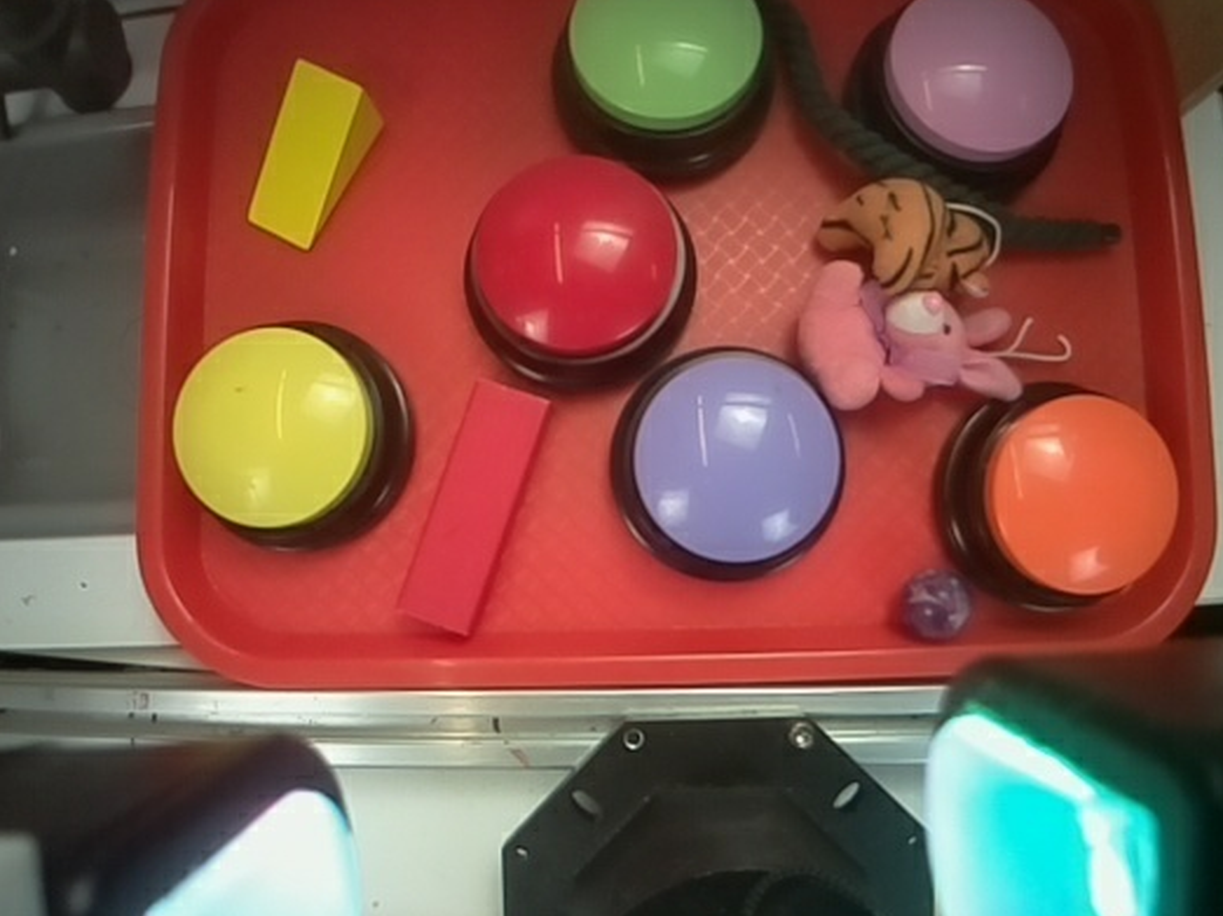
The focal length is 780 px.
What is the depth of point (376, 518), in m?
0.289
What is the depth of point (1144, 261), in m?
0.304
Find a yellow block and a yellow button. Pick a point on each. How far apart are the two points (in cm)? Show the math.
Yellow block: at (317, 155), depth ≈ 28.9 cm
Yellow button: at (279, 429), depth ≈ 26.5 cm
Gap in the image plane ≈ 10.8 cm
Depth gap = 28.9 − 26.5 = 2.4 cm
Straight-line distance = √(gap in the image plane² + depth gap²) = √(10.8² + 2.4²) = 11.1 cm
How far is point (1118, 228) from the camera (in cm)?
30.2
